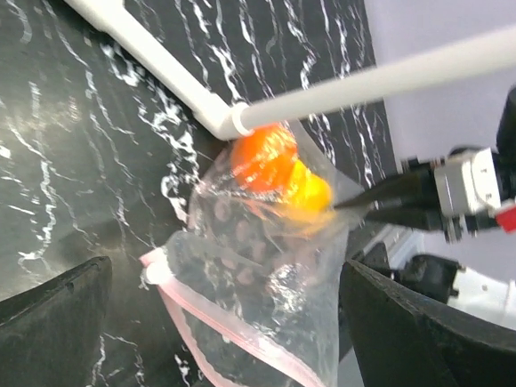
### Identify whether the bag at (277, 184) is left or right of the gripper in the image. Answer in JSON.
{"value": "right"}

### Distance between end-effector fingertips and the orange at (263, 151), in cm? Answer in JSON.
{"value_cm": 29.2}

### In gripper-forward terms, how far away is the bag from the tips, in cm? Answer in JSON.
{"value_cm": 23.0}

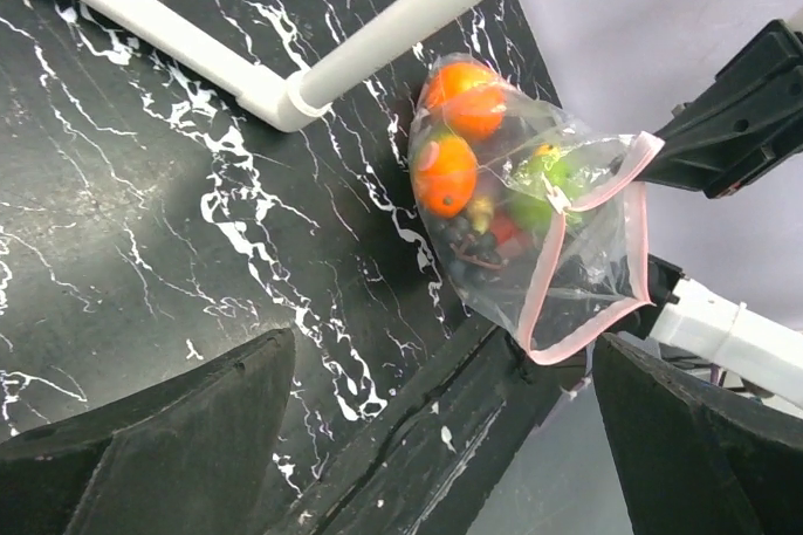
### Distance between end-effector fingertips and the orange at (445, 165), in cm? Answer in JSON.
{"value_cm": 28.2}

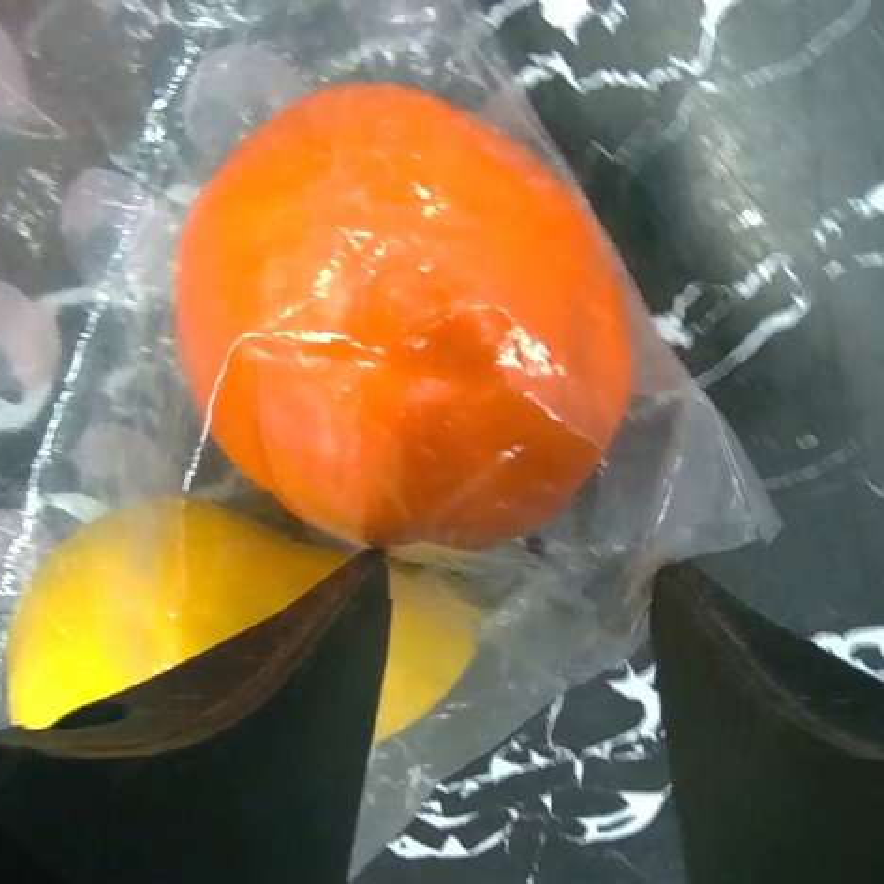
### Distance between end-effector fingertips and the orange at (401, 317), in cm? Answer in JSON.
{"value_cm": 5.0}

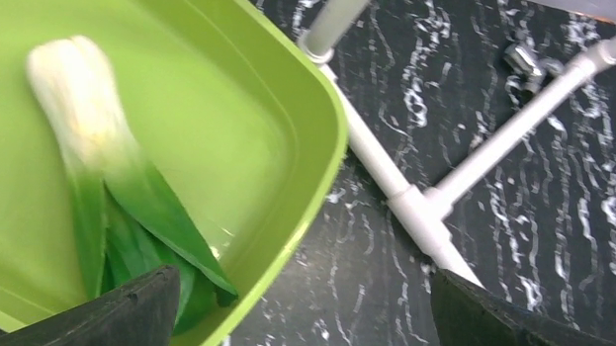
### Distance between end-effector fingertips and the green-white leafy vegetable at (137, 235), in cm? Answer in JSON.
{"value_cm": 16.6}

